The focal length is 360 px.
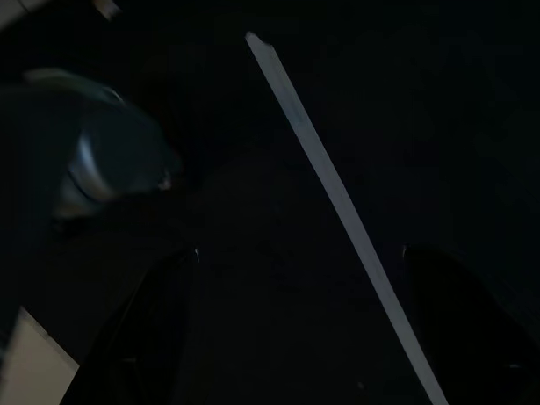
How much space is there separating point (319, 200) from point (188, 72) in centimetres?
32.6

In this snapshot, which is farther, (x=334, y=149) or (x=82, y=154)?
(x=334, y=149)

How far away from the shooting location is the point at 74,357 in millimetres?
731

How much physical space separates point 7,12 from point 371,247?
745 millimetres

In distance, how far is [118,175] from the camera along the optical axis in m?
0.29

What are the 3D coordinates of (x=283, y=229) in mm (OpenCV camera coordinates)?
(25, 52, 690)

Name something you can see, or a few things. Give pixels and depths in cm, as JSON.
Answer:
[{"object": "pale strip", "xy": [342, 209], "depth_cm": 67.2}]

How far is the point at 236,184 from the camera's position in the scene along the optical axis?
0.65m

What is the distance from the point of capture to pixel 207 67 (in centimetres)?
59.5

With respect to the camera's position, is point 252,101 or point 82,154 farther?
point 252,101

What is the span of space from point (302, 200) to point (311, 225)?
0.176 ft

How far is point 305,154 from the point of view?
2.117ft

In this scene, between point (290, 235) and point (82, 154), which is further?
point (290, 235)

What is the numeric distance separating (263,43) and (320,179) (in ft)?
0.85

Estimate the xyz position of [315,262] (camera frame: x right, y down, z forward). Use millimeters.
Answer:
(91, 118, 708)

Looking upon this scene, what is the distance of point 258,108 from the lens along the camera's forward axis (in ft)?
2.03

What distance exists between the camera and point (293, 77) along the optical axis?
0.61 m

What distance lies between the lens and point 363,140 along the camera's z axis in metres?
0.65
